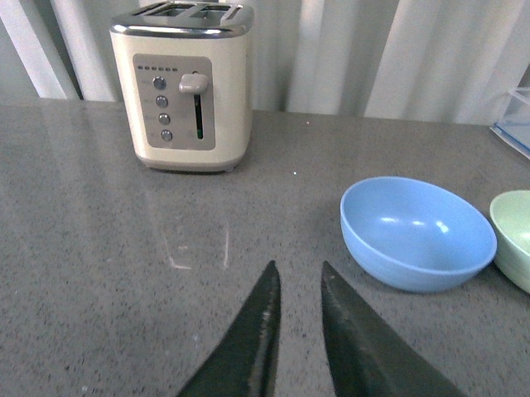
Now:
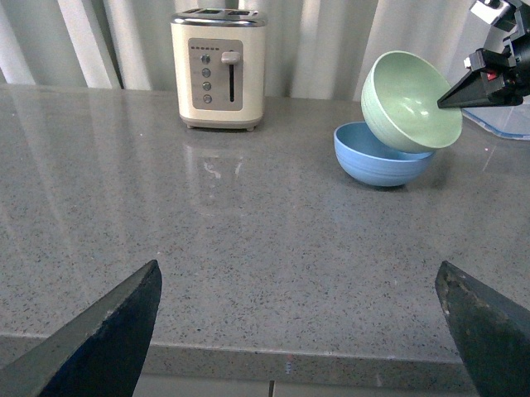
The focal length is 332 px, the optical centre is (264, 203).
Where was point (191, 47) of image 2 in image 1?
[138, 67]
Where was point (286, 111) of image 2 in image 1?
[279, 134]
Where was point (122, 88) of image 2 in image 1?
[81, 99]
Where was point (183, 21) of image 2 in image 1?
[126, 29]
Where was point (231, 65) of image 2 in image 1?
[195, 94]
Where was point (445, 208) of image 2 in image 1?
[510, 336]
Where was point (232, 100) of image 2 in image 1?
[200, 137]
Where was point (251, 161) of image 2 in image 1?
[223, 231]
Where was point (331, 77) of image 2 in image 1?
[337, 88]
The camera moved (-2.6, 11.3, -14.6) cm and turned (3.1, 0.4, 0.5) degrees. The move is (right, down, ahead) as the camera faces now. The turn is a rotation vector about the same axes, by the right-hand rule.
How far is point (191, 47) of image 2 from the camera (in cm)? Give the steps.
Match in image 1: (138, 67)
Lens distortion: small
With the camera's turn undone = (138, 67) rotated by (-3.1, -0.4, -0.5) degrees = (137, 88)
Disparity in x = 137 - 191 = -54 px
Pixels from centre = 137 - 264 = -127 px
Depth = (focal length × move right - pixels from centre × move ahead) / disparity = (332 × (-2.6) - (-127) × (-14.6)) / (-54) = (-863.2 - 1854.2) / (-54) = -2717.4 / (-54) = 50.3 cm
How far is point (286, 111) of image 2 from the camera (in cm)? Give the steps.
Match in image 1: (279, 134)
Lens distortion: small
With the camera's turn undone = (279, 134) rotated by (-3.1, -0.4, -0.5) degrees = (276, 152)
Disparity in y = 152 - 111 = 41 px
Pixels from centre = 152 - 203 = -51 px
Depth = (focal length × move down - pixels from centre × move ahead) / disparity = (332 × 11.3 - (-51) × (-14.6)) / 41 = (3751.6 - 744.6) / 41 = 3007 / 41 = 73.3 cm
